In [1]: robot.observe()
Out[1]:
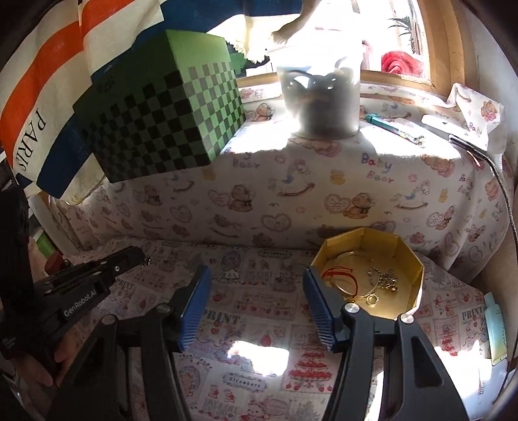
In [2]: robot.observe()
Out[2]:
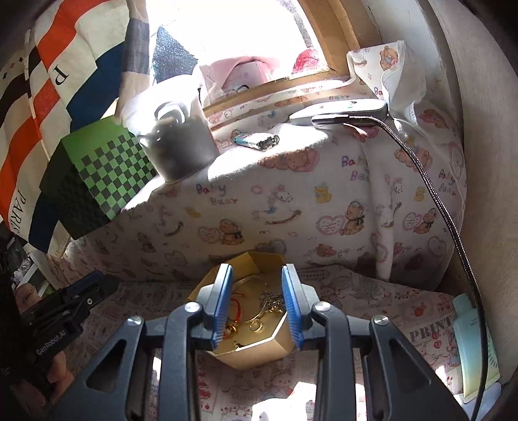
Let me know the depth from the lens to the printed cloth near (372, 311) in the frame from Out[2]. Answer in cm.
That's 15.7cm.

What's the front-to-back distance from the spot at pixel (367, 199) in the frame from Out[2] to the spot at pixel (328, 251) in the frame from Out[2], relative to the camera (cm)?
Just about 4.2cm.

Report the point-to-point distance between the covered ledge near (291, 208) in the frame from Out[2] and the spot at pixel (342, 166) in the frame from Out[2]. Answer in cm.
5.7cm

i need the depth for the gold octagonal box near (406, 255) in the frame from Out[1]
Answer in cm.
Around 17.1cm.

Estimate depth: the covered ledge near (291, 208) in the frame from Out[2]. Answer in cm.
Somewhere near 17.2cm.

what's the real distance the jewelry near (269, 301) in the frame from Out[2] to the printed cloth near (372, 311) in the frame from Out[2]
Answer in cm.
About 10.9cm apart.

